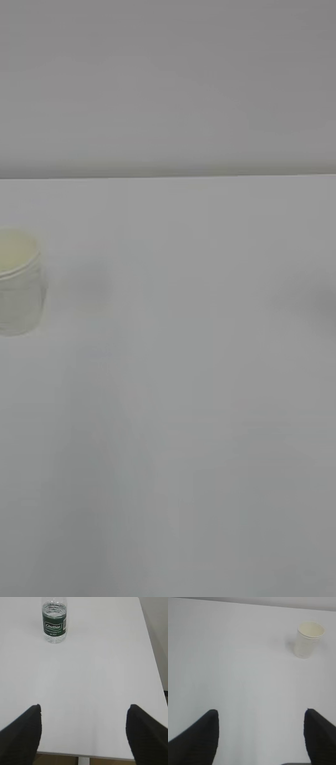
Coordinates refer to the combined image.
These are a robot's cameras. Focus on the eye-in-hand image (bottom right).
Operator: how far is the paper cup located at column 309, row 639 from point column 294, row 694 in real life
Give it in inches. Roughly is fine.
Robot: 6 inches.
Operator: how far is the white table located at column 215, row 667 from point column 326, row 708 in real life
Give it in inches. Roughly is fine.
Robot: 12 inches.
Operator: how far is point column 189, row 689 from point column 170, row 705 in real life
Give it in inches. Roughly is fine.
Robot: 2 inches.
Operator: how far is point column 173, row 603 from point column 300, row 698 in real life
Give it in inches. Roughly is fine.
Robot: 22 inches.
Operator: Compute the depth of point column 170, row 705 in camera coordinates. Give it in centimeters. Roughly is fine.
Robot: 40 centimeters.
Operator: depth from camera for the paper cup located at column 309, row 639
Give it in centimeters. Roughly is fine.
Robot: 45 centimeters.
